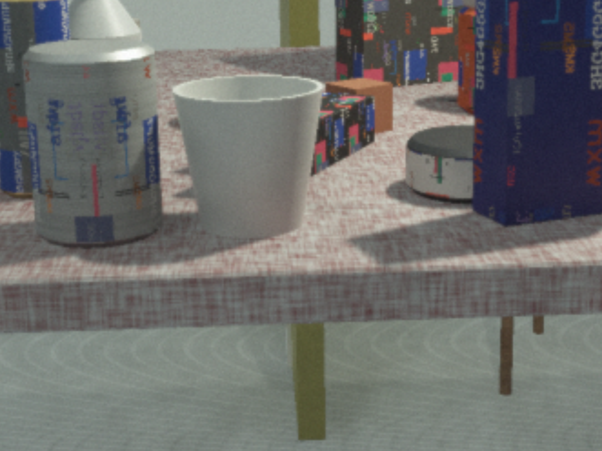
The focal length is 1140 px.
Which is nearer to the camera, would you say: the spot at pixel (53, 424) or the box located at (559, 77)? box located at (559, 77)
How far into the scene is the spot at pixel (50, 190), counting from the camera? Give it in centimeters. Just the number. 63.5
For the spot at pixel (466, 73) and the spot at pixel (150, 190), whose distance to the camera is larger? spot at pixel (466, 73)
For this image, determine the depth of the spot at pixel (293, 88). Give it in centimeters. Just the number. 69.1
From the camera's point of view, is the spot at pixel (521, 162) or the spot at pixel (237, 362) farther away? spot at pixel (237, 362)
